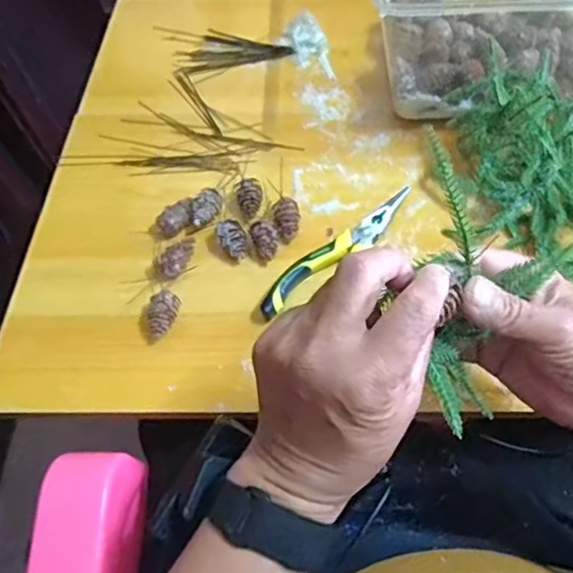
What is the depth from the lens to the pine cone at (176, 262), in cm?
49.4
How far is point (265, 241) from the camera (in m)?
0.494
